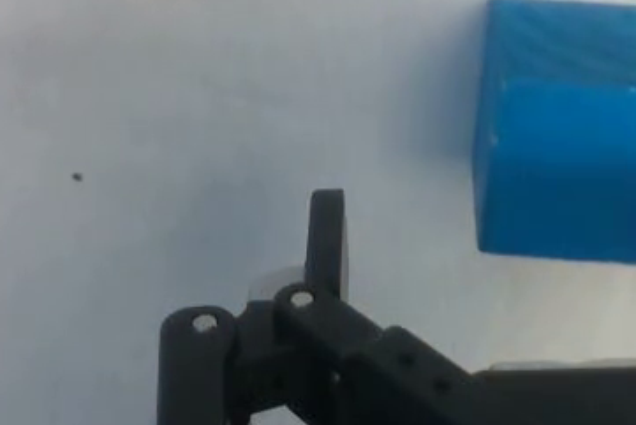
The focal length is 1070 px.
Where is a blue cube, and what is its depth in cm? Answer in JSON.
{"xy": [591, 87], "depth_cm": 24.8}
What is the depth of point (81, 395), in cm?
38.1
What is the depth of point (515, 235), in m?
0.273
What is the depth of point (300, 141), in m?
0.316
